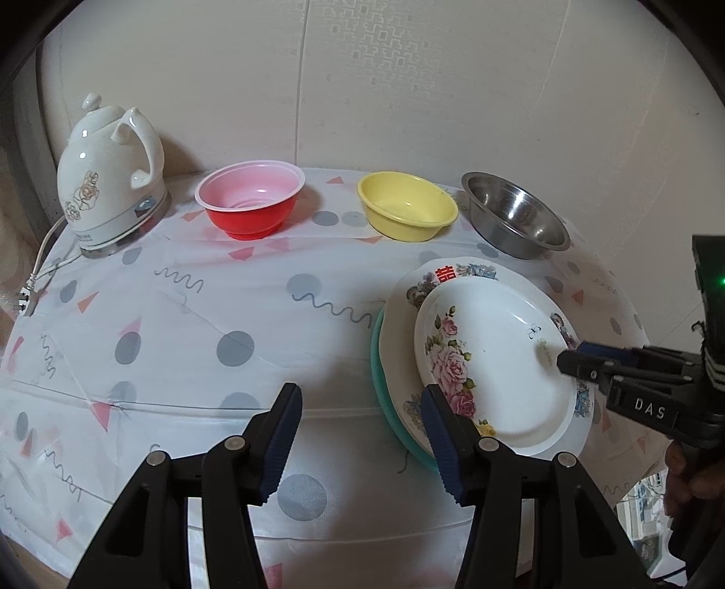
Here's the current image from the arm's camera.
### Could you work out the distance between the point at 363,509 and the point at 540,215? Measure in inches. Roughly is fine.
About 17 in apart.

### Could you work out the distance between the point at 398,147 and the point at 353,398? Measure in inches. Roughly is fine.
About 15 in apart.

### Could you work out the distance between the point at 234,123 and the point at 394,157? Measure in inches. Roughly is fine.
About 10 in apart.

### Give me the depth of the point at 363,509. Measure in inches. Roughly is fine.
Approximately 6 in.

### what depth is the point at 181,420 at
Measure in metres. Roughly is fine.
It's 0.16 m away.

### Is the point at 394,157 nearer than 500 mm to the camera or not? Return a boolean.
true

